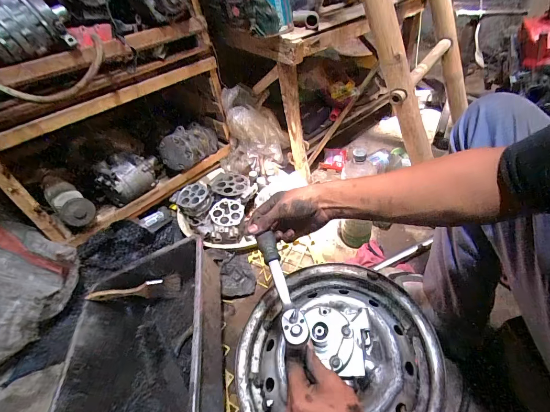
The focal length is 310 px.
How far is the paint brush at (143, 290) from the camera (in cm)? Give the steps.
Opposite edges: (87, 300), (181, 279)
Real span across the line of sight ~ 23.4 cm
Span in pixels = sqrt((181 - 87)**2 + (300 - 279)**2) = 96 px
Depth = focal length * real span / span in pixels = 310 * 23.4 / 96 = 75.6 cm
